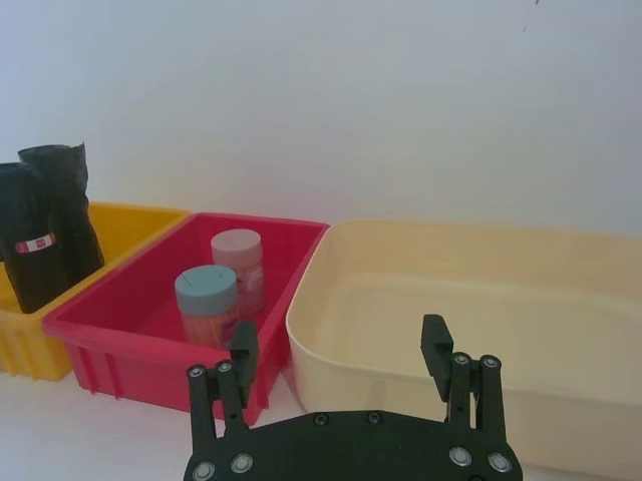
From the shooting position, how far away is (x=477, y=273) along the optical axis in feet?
1.52

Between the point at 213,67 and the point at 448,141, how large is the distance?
1.011ft

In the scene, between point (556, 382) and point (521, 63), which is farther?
point (521, 63)

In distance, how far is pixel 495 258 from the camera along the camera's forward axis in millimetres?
454

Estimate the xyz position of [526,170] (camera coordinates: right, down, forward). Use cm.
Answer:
(24.1, -8.1, 46.3)

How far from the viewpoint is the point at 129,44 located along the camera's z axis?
51.4 centimetres

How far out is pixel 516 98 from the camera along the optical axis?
43.5 centimetres

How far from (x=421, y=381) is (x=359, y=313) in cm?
20.1

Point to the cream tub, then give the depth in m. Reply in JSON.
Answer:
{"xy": [483, 251], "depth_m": 0.454}

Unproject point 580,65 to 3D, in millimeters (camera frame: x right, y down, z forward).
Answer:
(271, -182, 409)

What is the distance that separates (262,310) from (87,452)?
0.20m

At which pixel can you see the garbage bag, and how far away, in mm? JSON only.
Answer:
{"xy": [39, 283], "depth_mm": 391}

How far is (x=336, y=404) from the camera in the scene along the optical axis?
0.26 meters

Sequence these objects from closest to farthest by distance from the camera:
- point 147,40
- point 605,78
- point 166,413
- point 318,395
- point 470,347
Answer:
point 318,395 < point 166,413 < point 470,347 < point 605,78 < point 147,40

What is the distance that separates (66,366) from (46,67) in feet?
1.48

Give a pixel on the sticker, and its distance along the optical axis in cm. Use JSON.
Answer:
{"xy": [35, 243], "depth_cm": 37.7}

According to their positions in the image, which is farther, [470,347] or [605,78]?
[605,78]

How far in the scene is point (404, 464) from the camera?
0.10 m

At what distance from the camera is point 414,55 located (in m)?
0.44

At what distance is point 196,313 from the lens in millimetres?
311
